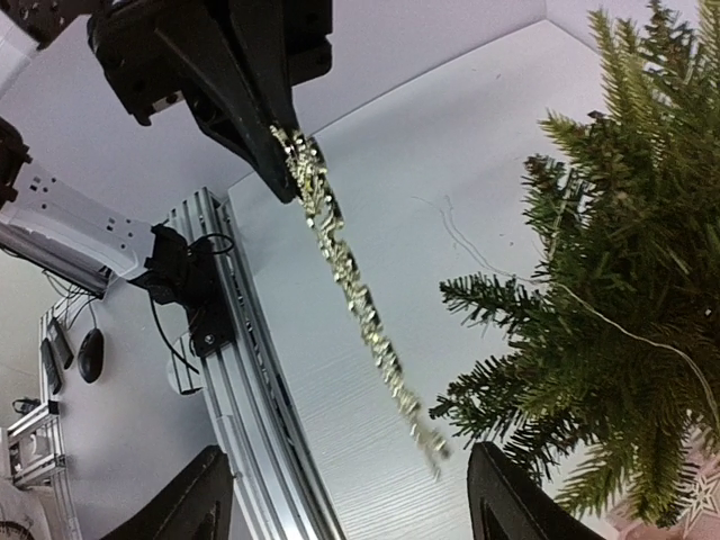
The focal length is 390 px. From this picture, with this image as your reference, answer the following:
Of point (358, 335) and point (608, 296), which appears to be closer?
point (608, 296)

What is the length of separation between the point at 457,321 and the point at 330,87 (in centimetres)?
41.4

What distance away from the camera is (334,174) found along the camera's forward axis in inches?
23.16

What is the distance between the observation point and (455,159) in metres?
0.53

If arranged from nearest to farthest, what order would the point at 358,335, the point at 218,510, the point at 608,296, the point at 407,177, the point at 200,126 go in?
the point at 218,510 < the point at 608,296 < the point at 200,126 < the point at 358,335 < the point at 407,177

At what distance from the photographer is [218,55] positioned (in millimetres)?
107

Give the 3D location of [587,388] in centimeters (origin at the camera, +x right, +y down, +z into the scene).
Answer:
(9.2, 4.6, 12.7)

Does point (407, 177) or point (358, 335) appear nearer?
point (358, 335)

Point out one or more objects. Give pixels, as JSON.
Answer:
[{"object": "garland", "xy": [348, 287]}]

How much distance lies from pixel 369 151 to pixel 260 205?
0.20m

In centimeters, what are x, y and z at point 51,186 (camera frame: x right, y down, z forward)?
(-32.4, -9.1, 32.3)

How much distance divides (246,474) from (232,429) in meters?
0.06

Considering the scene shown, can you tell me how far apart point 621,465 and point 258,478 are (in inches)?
17.19

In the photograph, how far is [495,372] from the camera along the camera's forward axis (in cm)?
20.5

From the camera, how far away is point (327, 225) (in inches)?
4.30

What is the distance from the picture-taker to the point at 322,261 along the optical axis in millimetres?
535

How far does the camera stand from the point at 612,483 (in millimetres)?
110

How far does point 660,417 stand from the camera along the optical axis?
0.11 metres
